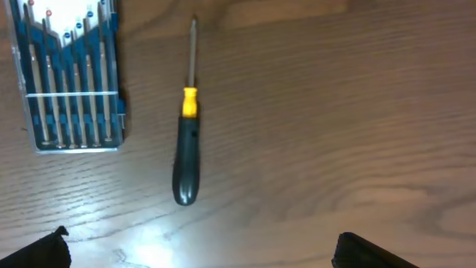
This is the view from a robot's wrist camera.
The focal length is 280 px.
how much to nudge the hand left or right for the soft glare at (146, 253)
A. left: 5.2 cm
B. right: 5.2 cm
A. left: 5.2 cm
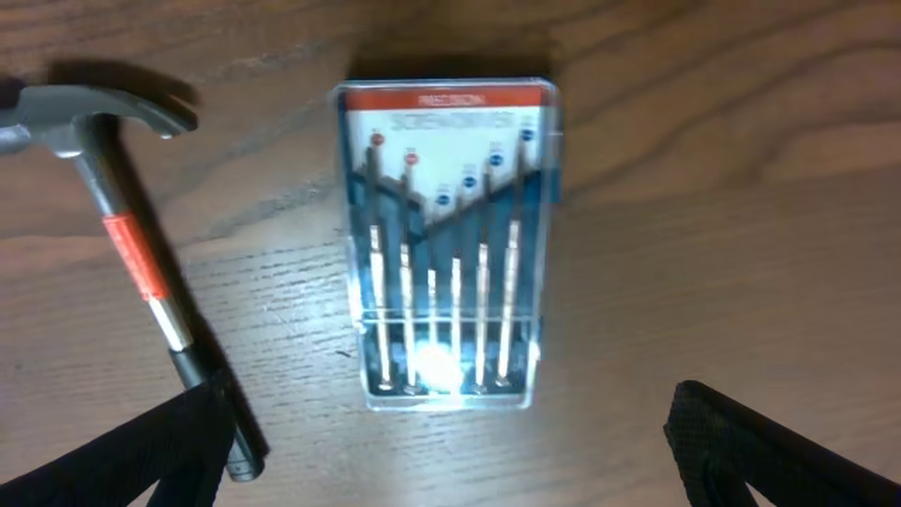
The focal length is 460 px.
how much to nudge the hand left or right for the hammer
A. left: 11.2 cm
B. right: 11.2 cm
A. left: 11.2 cm
